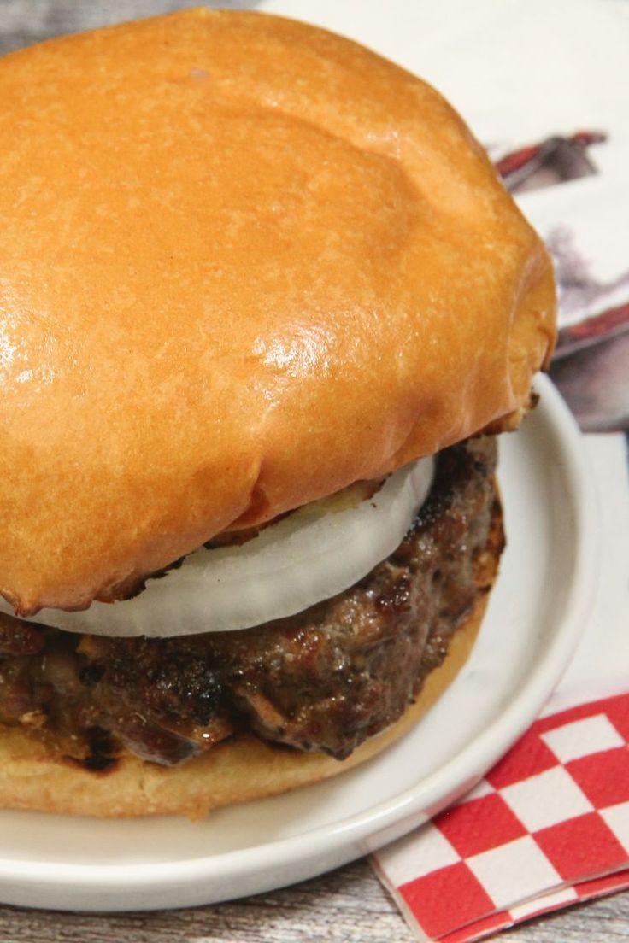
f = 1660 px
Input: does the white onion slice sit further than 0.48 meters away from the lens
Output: no
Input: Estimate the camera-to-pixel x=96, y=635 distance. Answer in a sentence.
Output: Pixel x=96, y=635 is at a depth of 0.287 meters.
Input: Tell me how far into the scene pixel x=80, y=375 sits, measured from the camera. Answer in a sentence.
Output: Pixel x=80, y=375 lies at roughly 0.259 meters from the camera.
